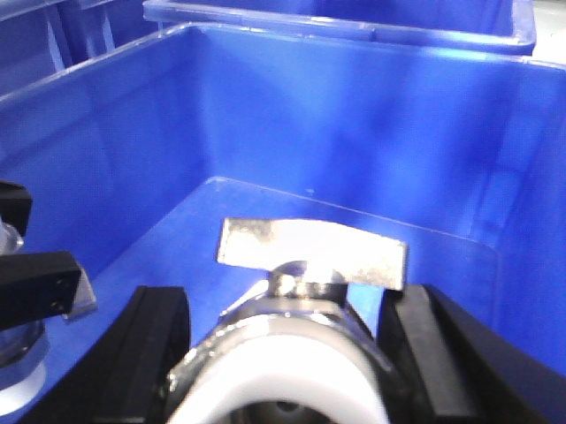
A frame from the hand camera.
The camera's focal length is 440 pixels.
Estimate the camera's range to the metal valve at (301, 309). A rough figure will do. 10 centimetres
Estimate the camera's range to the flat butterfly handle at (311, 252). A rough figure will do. 11 centimetres
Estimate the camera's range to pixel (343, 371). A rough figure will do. 8 centimetres
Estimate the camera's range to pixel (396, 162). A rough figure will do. 37 centimetres
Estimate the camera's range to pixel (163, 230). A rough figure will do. 40 centimetres
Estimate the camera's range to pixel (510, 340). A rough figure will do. 31 centimetres
